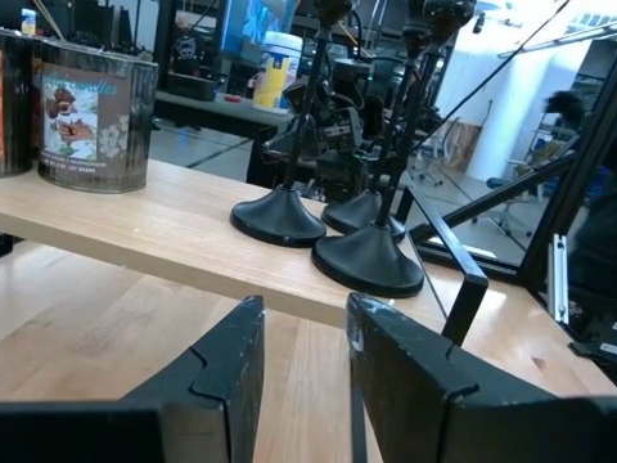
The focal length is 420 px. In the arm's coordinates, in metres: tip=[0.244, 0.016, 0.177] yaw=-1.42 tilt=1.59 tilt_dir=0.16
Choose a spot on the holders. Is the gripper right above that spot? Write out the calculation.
Holders: at (372, 257)
Where the gripper would land: below the image
Offset right in the image ≈ 0.056 m
Offset up in the image ≈ 0.121 m
Image right, in the arm's axes = (cos(yaw), sin(yaw)) = (cos(-1.42), sin(-1.42)) = (0.150, -0.989)
Image up, in the arm's axes = (-sin(yaw), cos(yaw)) = (0.989, 0.150)
Move = offset right × image right + offset up × image up = 0.056 × (0.150, -0.989) + 0.121 × (0.989, 0.150) = (0.128, -0.037) m
New position = tip + move = (0.244, 0.016) + (0.128, -0.037) = (0.372, -0.021) m
Length of the move = √(0.128² + (-0.037)²) = 0.133 m
Lined up (within 0.02 m)? 0.133 ≥ 0.02, so no
